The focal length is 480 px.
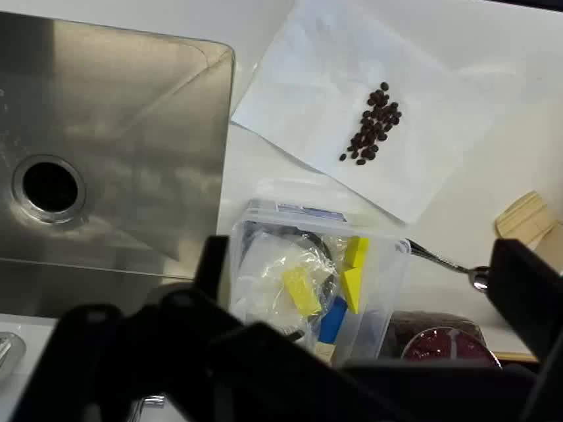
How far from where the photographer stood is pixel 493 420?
83mm

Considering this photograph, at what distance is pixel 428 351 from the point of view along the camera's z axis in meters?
0.62

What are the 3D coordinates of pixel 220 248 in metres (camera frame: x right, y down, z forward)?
(-0.018, 0.011, 0.144)

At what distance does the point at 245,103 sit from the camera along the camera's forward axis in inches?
22.45

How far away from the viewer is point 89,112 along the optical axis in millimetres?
562

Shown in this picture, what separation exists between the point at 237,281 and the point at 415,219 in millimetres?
248

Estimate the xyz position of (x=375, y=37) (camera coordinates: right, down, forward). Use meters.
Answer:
(0.106, -0.196, 0.546)

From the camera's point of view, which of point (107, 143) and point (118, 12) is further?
point (107, 143)

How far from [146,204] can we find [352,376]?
21.97 inches

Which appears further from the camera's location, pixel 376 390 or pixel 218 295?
pixel 218 295

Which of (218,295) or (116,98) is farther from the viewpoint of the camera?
(116,98)

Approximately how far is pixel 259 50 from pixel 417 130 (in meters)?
0.21

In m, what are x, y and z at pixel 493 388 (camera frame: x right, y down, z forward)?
(0.039, 0.033, 0.091)

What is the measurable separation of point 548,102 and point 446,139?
0.409ft

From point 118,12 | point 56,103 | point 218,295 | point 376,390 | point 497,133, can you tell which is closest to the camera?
point 376,390

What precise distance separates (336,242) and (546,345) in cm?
49.4

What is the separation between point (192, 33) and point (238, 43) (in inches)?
2.04

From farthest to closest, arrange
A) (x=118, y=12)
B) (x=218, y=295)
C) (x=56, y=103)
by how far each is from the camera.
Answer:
(x=56, y=103) → (x=118, y=12) → (x=218, y=295)

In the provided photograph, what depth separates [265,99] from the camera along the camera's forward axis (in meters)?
0.57

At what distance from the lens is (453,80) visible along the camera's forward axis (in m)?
0.57

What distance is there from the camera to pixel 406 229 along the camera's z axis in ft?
2.13

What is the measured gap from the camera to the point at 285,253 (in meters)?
0.62

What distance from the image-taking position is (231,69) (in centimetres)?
55.2
